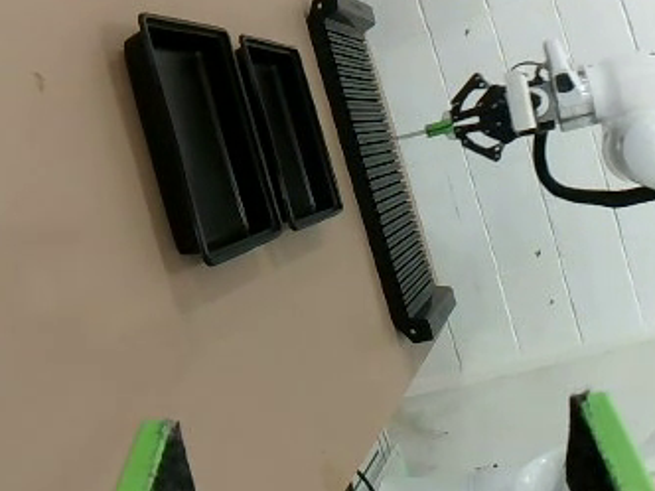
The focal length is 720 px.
Operator: Guess how far the rack at (377,182) is from the lens.
Robot: around 0.94 m
Operator: depth from camera for the spot at (529,342)
Robot: around 2.04 m
Operator: In terms of distance to the camera, which is greater: the spot at (421,117) or the spot at (517,89)?
Robot: the spot at (421,117)
Operator: What's the distance to the spot at (73,369) from the camera position?
Robot: around 0.39 m
